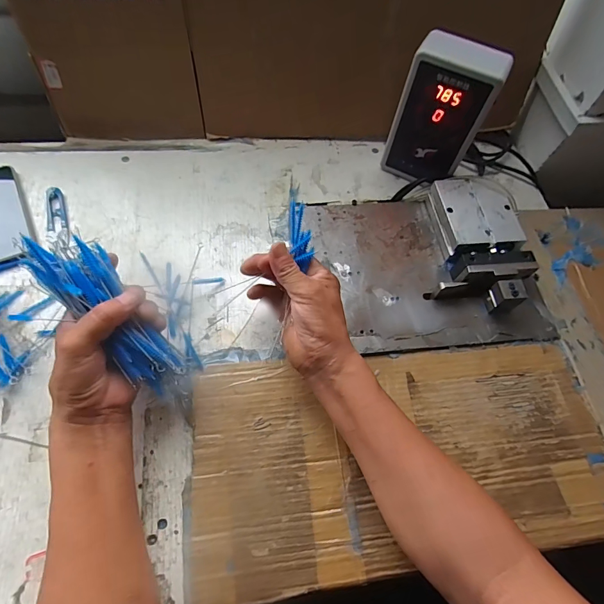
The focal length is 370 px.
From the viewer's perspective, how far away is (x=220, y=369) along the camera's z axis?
1.371 ft

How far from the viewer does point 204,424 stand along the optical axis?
1.282 feet

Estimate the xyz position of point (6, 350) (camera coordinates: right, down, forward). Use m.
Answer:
(-0.326, 0.053, 0.407)

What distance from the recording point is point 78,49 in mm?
520

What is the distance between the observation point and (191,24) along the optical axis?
499 mm

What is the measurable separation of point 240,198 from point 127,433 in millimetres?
348

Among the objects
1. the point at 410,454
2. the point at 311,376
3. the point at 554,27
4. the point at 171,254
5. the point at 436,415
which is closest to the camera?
the point at 410,454

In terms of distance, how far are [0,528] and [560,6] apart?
91.4cm

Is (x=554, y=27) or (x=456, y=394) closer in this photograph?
(x=456, y=394)

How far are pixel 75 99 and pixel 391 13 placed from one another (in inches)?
18.84

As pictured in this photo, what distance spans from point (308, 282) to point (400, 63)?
1.381 feet

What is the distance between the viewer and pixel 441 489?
30.7cm

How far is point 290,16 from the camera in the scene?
0.526 meters

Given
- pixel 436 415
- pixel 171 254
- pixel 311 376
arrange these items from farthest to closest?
pixel 171 254 > pixel 436 415 > pixel 311 376

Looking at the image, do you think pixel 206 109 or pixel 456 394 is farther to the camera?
pixel 206 109

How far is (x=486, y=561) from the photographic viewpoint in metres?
0.286

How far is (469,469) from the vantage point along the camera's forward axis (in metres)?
0.389

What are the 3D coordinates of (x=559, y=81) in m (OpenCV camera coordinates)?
(0.383, -0.328, 0.548)

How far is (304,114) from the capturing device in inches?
24.79

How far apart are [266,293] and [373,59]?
41.4 cm

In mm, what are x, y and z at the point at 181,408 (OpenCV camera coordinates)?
(-130, 116, 400)

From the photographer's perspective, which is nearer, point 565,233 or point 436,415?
point 436,415

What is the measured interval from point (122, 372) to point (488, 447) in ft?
1.264
